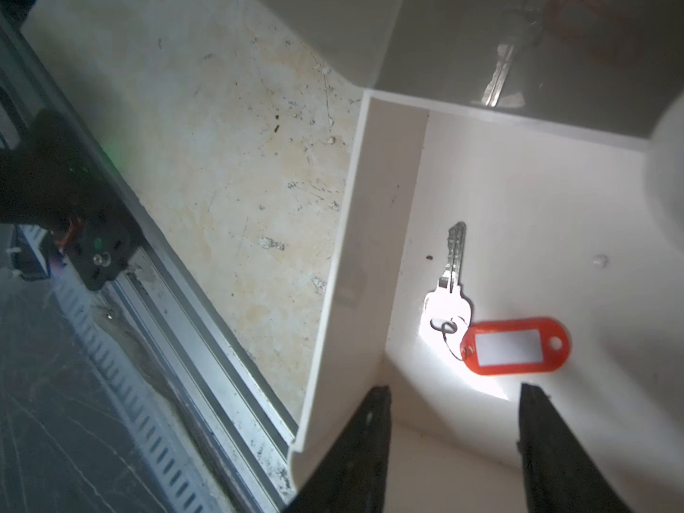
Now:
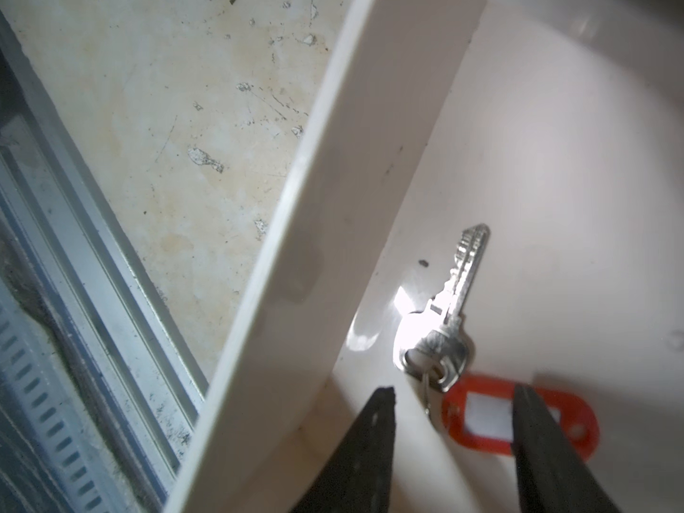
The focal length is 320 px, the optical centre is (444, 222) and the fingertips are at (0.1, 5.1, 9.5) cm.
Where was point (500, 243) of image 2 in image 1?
[473, 230]
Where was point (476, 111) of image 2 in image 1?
[441, 155]
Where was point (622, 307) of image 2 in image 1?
[559, 250]
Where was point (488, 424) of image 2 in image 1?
[495, 355]
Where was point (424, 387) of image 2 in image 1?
[446, 341]
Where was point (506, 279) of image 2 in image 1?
[483, 252]
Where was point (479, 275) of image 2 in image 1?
[465, 255]
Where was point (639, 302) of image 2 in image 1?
[566, 243]
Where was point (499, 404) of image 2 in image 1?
[500, 338]
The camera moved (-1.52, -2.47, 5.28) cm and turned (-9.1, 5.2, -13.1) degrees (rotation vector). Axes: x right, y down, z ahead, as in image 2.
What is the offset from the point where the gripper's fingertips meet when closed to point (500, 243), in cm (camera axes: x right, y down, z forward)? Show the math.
Same point in image 1: (473, 230)
Lens distortion: small
Corrected for the turn = (473, 230) rotated by (9.1, -5.2, 13.1) degrees = (447, 182)
Parallax in y = 182 - 243 = -61 px
Pixels from centre = 182 - 222 = -40 px
Depth = (focal length * move down - pixels from centre * move ahead) / parallax = (320 * (-2.47) - (-40) * 5.28) / (-61) = (-790.4 - (-211.2)) / (-61) = -579.2 / (-61) = 9.5 cm
Right of the camera = (x - centre x) * depth / focal length = (500 - 444) * 9.5 / 320 = 1.7 cm
Down from the camera = (y - centre y) * depth / focal length = (243 - 222) * 9.5 / 320 = 0.6 cm
Offset = (right, down, depth) - fingertips = (1.7, 0.6, 9.5) - (0.1, 5.1, 9.5) = (1.6, -4.5, 0.0) cm
Would closing now pinch that exact spot? no
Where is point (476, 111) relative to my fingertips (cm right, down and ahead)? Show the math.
Same point in image 1: (441, 155)
Lens distortion: small
Corrected for the turn = (441, 155) rotated by (9.1, -5.2, 13.1) degrees = (433, 98)
Parallax in x = 433 - 476 = -43 px
Pixels from centre = 433 - 444 = -11 px
Depth = (focal length * move right - pixels from centre * move ahead) / parallax = (320 * (-1.52) - (-11) * 5.28) / (-43) = (-486.4 - (-58.08)) / (-43) = -428.32 / (-43) = 10.0 cm
Right of the camera ~ 1.0 cm
Down from the camera ~ -3.2 cm
Offset = (right, down, depth) - fingertips = (1.0, -3.2, 10.0) - (0.1, 5.1, 9.5) = (0.9, -8.3, 0.5) cm
Would closing now pinch that exact spot? no
